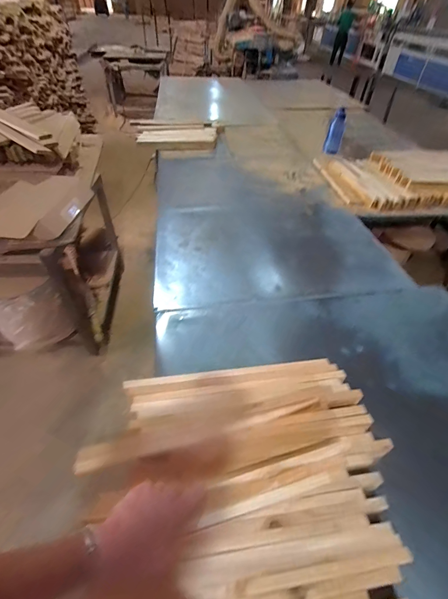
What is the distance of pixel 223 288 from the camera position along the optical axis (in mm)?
1077

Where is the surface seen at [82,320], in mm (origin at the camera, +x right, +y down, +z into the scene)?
(-751, 108, 1582)

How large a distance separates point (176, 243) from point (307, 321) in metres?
0.633

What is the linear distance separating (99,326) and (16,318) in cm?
41.1

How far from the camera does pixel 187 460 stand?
1.948 feet

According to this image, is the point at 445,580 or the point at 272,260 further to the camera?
the point at 272,260

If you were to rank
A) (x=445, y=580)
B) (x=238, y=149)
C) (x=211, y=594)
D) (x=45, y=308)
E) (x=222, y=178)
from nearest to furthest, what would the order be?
(x=211, y=594) < (x=445, y=580) < (x=45, y=308) < (x=222, y=178) < (x=238, y=149)

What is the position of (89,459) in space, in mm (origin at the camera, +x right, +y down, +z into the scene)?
(-250, 295, 560)

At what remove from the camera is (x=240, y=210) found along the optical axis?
1.468m

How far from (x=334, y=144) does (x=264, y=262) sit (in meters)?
1.417

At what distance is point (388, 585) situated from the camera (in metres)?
0.501

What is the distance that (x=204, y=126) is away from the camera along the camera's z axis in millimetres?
2237

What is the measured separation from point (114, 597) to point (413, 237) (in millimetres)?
2314

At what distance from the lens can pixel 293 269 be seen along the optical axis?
3.819ft

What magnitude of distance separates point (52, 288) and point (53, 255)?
19.1 cm

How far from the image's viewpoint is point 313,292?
1042mm

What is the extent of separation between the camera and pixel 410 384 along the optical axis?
799 millimetres

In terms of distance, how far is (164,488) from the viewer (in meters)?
0.522

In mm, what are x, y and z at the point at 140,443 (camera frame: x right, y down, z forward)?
(-165, 283, 596)

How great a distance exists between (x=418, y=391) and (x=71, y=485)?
4.517 ft

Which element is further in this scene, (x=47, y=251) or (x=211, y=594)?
(x=47, y=251)

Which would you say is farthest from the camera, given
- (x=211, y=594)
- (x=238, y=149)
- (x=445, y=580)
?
(x=238, y=149)

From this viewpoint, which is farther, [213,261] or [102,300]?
[102,300]
